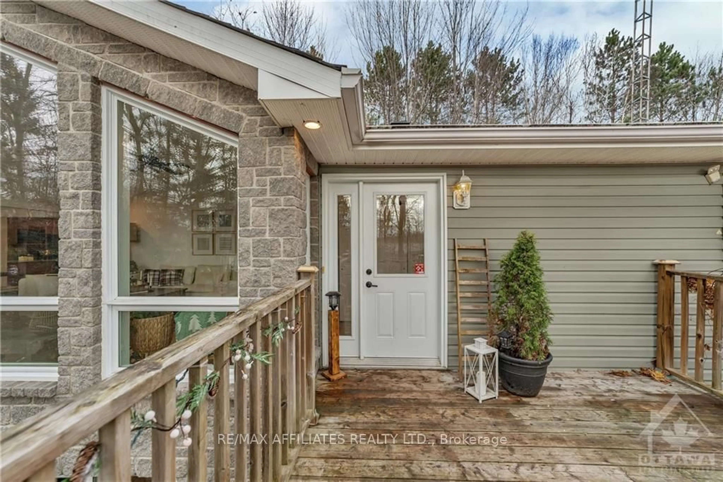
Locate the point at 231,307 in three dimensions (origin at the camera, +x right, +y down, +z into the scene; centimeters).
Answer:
(-100, 52, 235)

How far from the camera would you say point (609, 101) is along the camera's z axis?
17.7 ft

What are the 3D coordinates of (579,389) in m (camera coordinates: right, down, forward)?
(2.02, 1.38, 2.83)

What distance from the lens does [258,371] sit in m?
1.33

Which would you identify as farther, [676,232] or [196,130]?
[676,232]

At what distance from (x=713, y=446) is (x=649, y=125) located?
240 centimetres

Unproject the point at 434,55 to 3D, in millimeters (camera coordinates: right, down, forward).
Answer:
(1275, -3244, 5324)

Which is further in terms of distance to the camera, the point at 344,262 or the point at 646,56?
the point at 646,56

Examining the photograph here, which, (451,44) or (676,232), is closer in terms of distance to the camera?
(676,232)

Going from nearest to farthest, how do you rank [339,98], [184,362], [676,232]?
1. [184,362]
2. [339,98]
3. [676,232]

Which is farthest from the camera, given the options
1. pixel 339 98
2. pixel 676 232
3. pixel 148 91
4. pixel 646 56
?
pixel 646 56

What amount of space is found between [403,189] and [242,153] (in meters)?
1.79

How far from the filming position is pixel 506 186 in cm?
329

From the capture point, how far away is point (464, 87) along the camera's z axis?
5.40 metres

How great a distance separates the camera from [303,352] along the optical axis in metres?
2.14

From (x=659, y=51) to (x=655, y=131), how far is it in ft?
14.2

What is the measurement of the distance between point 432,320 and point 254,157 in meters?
2.47

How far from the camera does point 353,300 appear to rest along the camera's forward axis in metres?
3.43

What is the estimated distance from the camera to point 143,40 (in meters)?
2.13

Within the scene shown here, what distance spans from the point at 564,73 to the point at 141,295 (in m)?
7.20

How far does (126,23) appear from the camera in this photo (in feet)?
6.60

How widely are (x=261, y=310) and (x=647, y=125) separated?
10.9ft

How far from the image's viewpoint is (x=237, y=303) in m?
2.34
